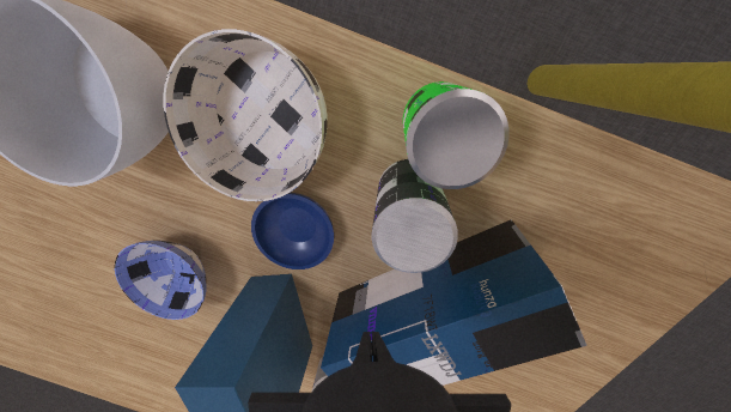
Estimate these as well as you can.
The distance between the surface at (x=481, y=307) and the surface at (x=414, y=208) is 111 mm.
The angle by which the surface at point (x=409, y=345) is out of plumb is 88°.
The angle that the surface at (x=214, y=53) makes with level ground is 81°.
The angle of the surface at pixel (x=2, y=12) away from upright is 5°.
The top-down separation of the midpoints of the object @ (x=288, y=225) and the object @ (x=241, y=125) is 130 mm.
